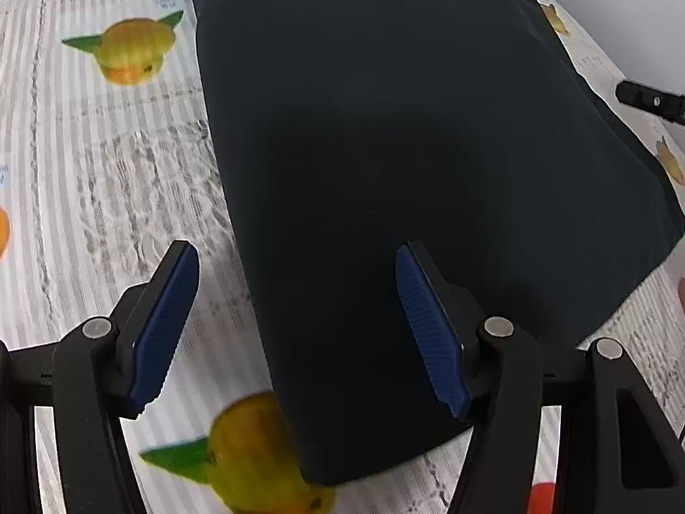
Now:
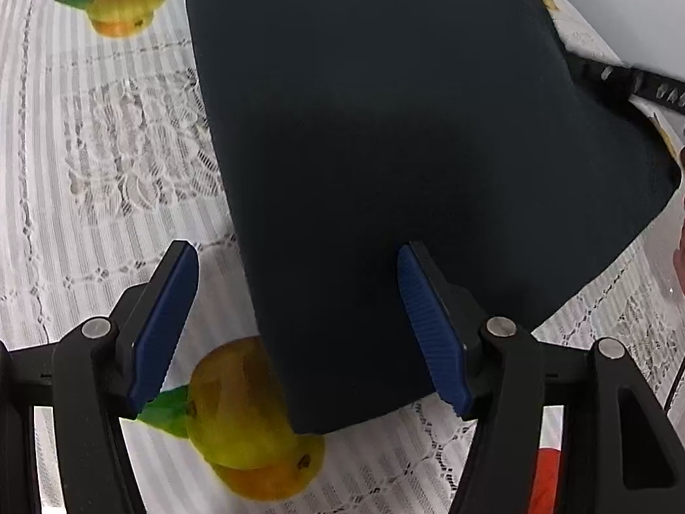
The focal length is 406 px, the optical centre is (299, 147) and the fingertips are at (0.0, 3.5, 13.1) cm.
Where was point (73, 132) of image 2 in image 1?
[86, 188]
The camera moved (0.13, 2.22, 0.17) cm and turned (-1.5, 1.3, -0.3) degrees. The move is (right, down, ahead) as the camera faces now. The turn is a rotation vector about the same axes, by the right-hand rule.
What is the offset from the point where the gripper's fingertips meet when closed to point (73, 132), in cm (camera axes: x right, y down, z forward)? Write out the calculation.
Same point in image 1: (86, 188)
Lens distortion: too large to triangulate
Depth: about 17.6 cm
Right of the camera: about -11.0 cm
Down from the camera: about -0.7 cm
From the fingertips = (right, down, depth) - fingertips = (-11.0, -0.7, 17.6) - (0.0, 3.5, 13.1) = (-11.0, -4.2, 4.5) cm
Between the fingers? no
